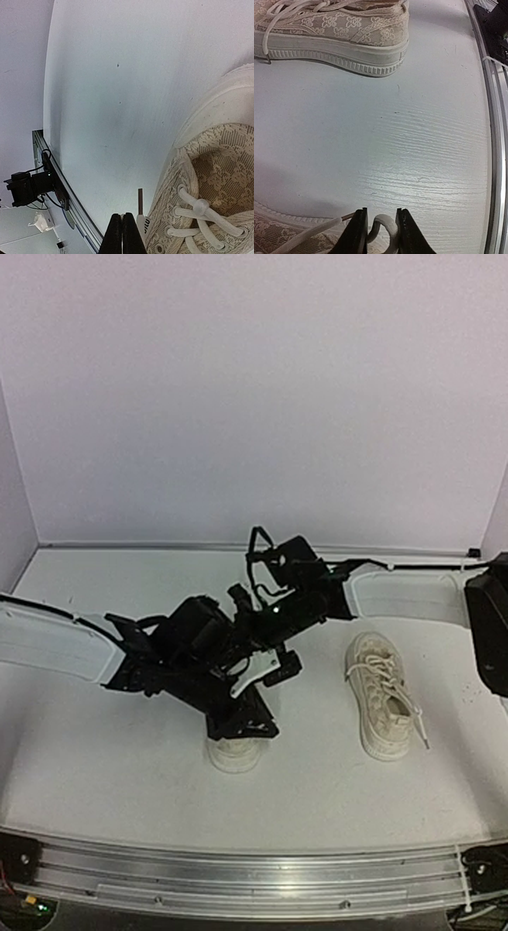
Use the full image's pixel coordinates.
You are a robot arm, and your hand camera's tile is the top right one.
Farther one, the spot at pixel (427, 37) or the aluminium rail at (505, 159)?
spot at pixel (427, 37)
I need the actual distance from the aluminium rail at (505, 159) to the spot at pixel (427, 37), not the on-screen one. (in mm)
227
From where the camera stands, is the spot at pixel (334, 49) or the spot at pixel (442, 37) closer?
spot at pixel (334, 49)
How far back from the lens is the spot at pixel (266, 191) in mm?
146
